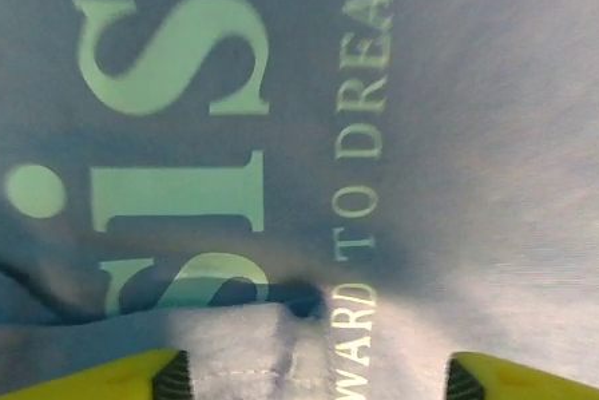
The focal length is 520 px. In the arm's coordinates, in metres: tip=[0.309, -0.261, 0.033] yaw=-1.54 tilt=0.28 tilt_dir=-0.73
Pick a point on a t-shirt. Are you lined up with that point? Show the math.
T-shirt: pixel (409, 110)
Going straight down, the gripper lands at: (297, 321)
Gap right in the image ≈ 0.022 m
Gap up in the image ≈ 0.044 m
Image right, in the arm's axes = (cos(yaw), sin(yaw)) = (cos(-1.54), sin(-1.54)) = (0.031, -1.000)
Image up, in the arm's axes = (-sin(yaw), cos(yaw)) = (1.000, 0.031)
Move = gap right · image right + gap up · image up = 0.022 · (0.031, -1.000) + 0.044 · (1.000, 0.031) = (0.045, -0.021) m
Goal = tip + move = (0.309, -0.261) + (0.045, -0.021) = (0.354, -0.282) m
Distance to move = √(0.045² + (-0.021)²) = 0.050 m
Lined up (within 0.02 m)? 0.050 ≥ 0.02, so no
